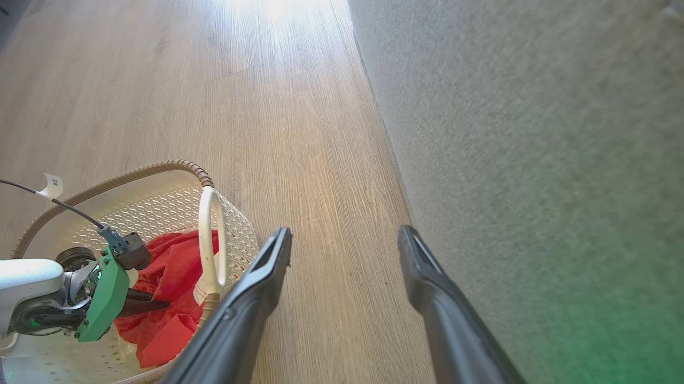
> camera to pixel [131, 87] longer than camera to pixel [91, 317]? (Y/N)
Y
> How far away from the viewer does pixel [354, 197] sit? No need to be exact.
Approx. 16 inches
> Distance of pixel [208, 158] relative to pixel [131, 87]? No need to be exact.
Approx. 14 inches
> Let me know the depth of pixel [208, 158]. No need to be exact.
Approx. 19 inches
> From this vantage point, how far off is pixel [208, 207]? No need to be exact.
Approx. 10 inches
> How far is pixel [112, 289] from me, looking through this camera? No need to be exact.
Approx. 10 inches
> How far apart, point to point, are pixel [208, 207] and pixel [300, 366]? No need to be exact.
Approx. 9 inches
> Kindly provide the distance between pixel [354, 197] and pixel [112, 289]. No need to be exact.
Approx. 12 inches
